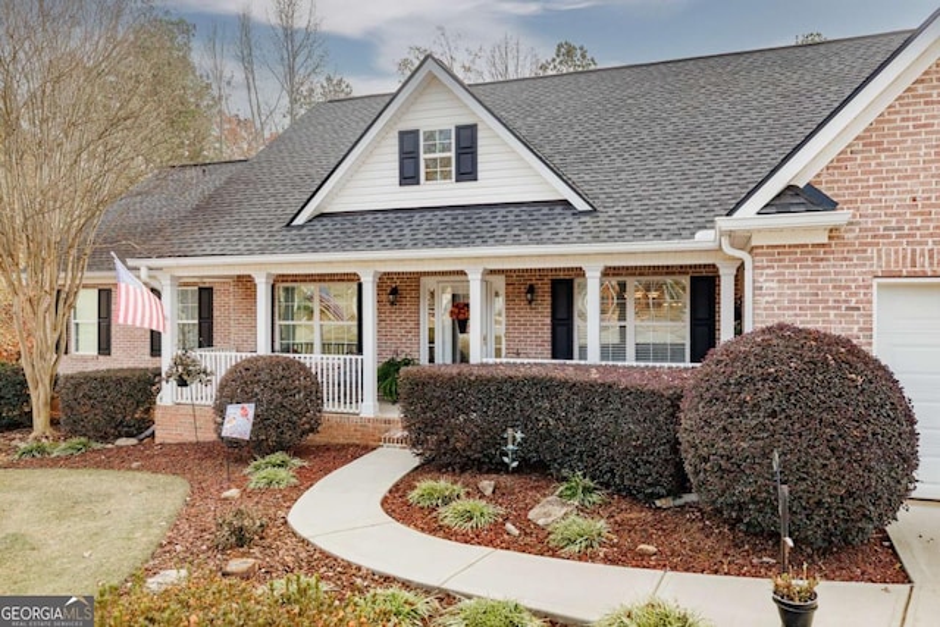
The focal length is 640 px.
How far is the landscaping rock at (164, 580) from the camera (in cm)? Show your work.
Edges: (145, 586), (187, 570)
True span ≈ 37.1 cm
Apparent span = √((187 - 145)² + (586 - 570)²) = 45 px
Distance = focal length · true span / apparent span = 640 · 37.1 / 45 = 527.6 cm
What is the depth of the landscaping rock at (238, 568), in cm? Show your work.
Edges: (223, 567), (258, 569)
True span ≈ 29.9 cm
Apparent span = √((258 - 223)² + (569 - 567)²) = 35 px
Distance = focal length · true span / apparent span = 640 · 29.9 / 35 = 546.7 cm
